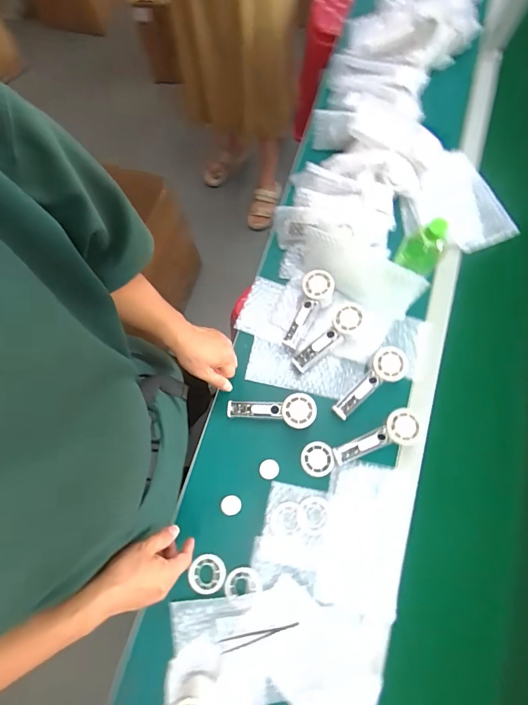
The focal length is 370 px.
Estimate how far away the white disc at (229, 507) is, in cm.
63.9
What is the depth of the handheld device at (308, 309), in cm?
69.6
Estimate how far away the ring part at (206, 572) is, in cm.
61.2
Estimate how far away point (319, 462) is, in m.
0.656
